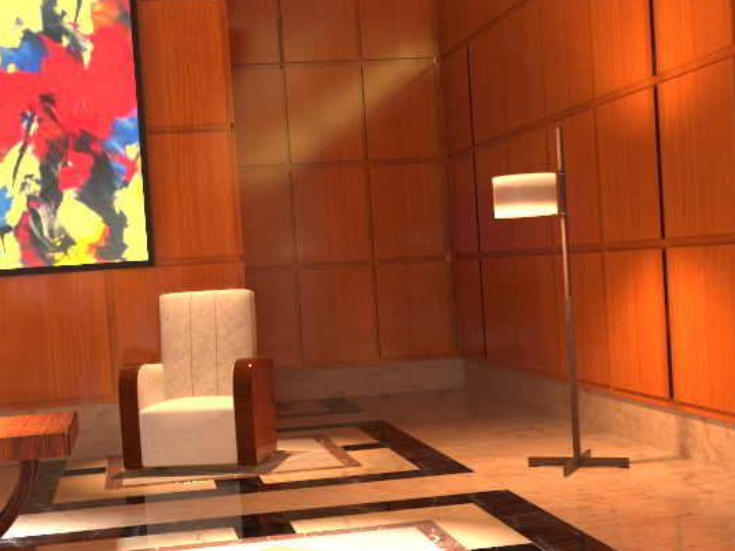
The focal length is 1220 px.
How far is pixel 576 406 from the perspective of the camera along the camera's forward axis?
19.5ft

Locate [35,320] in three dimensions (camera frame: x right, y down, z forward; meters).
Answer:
(-1.98, 0.27, 7.21)

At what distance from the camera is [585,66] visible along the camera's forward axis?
6917 millimetres

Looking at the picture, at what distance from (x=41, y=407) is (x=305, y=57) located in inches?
151

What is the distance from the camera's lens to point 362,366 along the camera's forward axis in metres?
9.86

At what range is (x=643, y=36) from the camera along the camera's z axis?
6.15m

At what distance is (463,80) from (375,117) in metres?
0.86

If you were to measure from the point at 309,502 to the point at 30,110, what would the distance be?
3115 mm

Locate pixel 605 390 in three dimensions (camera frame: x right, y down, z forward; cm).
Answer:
(136, 66, 697)

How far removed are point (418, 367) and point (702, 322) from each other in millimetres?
4444

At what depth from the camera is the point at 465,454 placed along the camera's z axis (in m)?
6.58

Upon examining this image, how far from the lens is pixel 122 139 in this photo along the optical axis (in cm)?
725

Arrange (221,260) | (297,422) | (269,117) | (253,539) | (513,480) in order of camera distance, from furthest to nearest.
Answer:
(269,117)
(297,422)
(221,260)
(513,480)
(253,539)

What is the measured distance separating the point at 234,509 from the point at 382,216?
15.5ft

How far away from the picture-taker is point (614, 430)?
6945 millimetres

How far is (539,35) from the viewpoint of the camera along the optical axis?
7.64 metres

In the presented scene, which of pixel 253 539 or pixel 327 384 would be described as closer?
pixel 253 539

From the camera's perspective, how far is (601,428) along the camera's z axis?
7.14 m

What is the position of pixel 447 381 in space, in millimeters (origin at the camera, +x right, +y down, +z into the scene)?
(653, 871, 10003)

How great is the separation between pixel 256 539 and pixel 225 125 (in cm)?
333

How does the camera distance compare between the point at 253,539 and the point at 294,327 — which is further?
the point at 294,327

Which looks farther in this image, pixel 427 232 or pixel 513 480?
pixel 427 232

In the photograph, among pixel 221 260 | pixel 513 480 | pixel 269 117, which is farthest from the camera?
pixel 269 117
